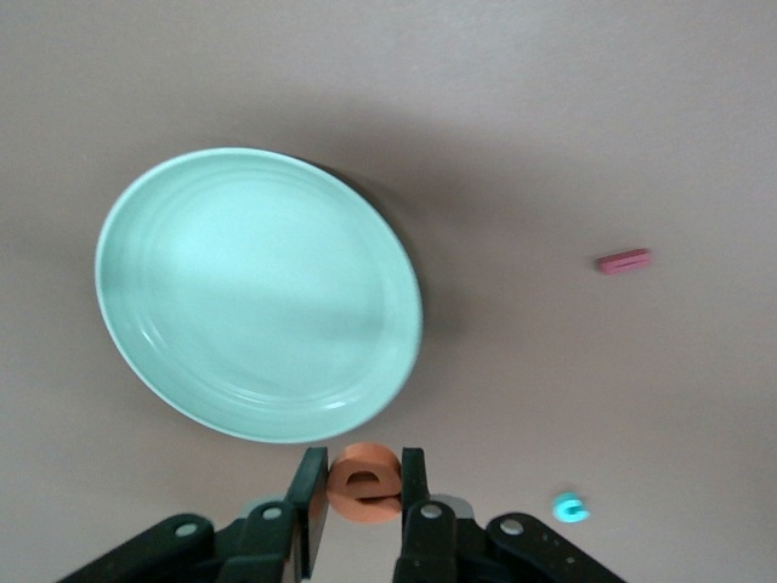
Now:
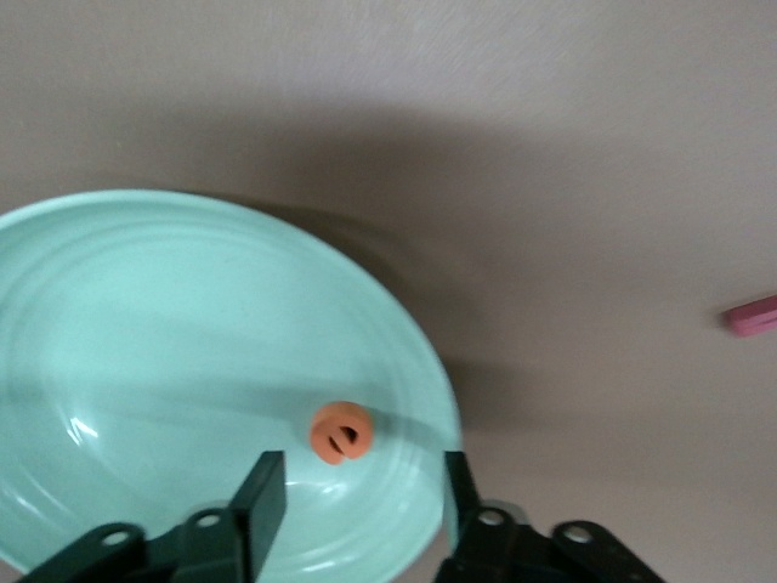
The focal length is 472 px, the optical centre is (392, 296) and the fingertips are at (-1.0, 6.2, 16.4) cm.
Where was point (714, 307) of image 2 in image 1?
[592, 254]
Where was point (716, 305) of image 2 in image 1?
[594, 253]
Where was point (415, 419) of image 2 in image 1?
[397, 322]
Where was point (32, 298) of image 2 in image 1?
[164, 220]
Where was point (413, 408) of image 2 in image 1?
[396, 313]
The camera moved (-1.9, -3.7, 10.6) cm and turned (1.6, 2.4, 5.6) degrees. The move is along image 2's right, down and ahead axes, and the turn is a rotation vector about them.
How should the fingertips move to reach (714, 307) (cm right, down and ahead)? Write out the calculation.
In image 1: (592, 254)
Lens distortion: small
With the camera's turn undone = (592, 254) rotated by (-1.6, -2.4, -5.6) degrees = (564, 250)
Shift in x = 564 - 714 = -150 px
Pixels from centre = 564 - 392 = 172 px
Depth = (focal length * move right - pixels from centre * move ahead) / shift = (472 * (-1.9) - 172 * 10.6) / (-150) = (-896.8 - 1823.2) / (-150) = -2720 / (-150) = 18.1 cm
Right of the camera ≈ 12.5 cm
Down from the camera ≈ 0.4 cm
From the fingertips = (right, down, depth) - fingertips = (12.5, 0.4, 18.1) - (-1.0, 6.2, 16.4) = (13.5, -5.8, 1.7) cm
Between the fingers? no
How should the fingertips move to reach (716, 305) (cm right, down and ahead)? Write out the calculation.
In image 1: (594, 253)
Lens distortion: small
With the camera's turn undone = (594, 253) rotated by (-1.6, -2.4, -5.6) degrees = (566, 249)
Shift in x = 566 - 716 = -150 px
Pixels from centre = 566 - 392 = 174 px
Depth = (focal length * move right - pixels from centre * move ahead) / shift = (472 * (-1.9) - 174 * 10.6) / (-150) = (-896.8 - 1844.4) / (-150) = -2741.2 / (-150) = 18.3 cm
Right of the camera = (x - centre x) * depth / focal length = (716 - 392) * 18.3 / 472 = 12.6 cm
Down from the camera = (y - centre y) * depth / focal length = (305 - 296) * 18.3 / 472 = 0.3 cm
From the fingertips = (right, down, depth) - fingertips = (12.6, 0.3, 18.3) - (-1.0, 6.2, 16.4) = (13.6, -5.9, 1.9) cm
Between the fingers? no
